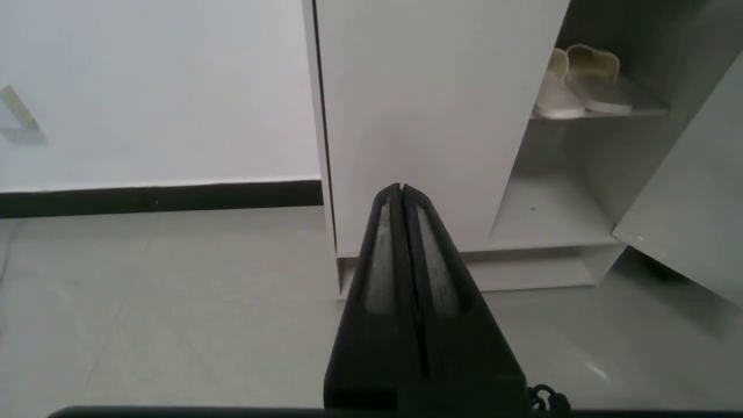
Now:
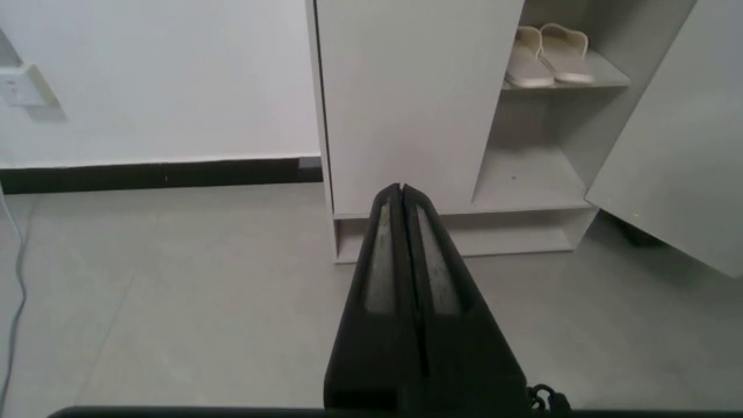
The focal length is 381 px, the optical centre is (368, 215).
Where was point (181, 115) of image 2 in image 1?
[172, 137]
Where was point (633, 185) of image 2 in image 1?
[669, 224]
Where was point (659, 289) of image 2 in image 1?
[692, 332]
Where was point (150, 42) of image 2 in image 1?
[136, 61]
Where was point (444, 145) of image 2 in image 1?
[460, 183]
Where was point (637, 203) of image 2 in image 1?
[674, 244]
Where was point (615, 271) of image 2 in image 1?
[642, 309]
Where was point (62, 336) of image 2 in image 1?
[36, 384]
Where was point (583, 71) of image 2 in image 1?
[616, 99]
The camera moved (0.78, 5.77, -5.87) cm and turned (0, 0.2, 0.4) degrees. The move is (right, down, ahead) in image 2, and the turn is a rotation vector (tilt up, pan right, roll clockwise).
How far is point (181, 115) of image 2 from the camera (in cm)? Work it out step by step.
Match in image 1: (172, 137)
Lens distortion: small
Corrected for the turn = (172, 137) rotated by (0, -0.2, -0.4) degrees = (170, 138)
Parallax in y = 138 - 115 = 23 px
Pixels from centre = 138 - 215 = -77 px
Depth = (focal length * move down - pixels from centre * move ahead) / parallax = (381 * 5.77 - (-77) * (-5.87)) / 23 = (2198.37 - 451.99) / 23 = 1746.38 / 23 = 75.9 cm
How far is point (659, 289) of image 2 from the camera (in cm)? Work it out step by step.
Match in image 1: (692, 332)
Lens distortion: small
Corrected for the turn = (692, 332) rotated by (0, -0.2, -0.4) degrees = (691, 329)
Parallax in y = 329 - 289 = 40 px
Pixels from centre = 329 - 215 = 114 px
Depth = (focal length * move down - pixels from centre * move ahead) / parallax = (381 * 5.77 - 114 * (-5.87)) / 40 = (2198.37 - (-669.18)) / 40 = 2867.55 / 40 = 71.7 cm
